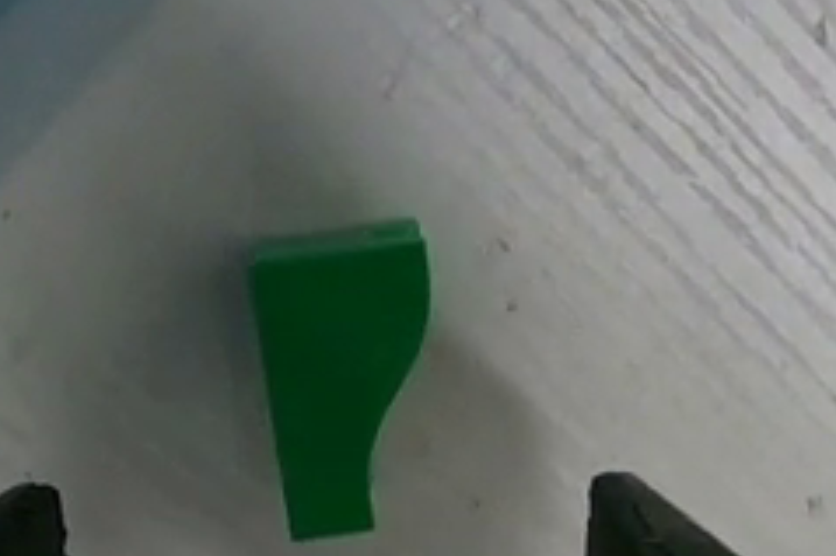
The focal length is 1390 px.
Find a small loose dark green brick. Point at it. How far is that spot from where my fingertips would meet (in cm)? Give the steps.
Where the fingertips would meet: pixel (325, 511), depth ≈ 14.9 cm
Small loose dark green brick: pixel (341, 375), depth ≈ 14.8 cm
Ahead = object depth - fingertip depth = 14.8 - 14.9 = -0.1 cm
Right of the fingertips ≈ 0.2 cm
Down from the fingertips ≈ -1.5 cm
Total distance = √(ahead² + right² + down²) = √((-0.1)² + 0.2² + (-1.5)²) = 1.5 cm
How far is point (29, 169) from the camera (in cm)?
15.7
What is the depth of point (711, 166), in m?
0.16
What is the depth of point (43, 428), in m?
0.16
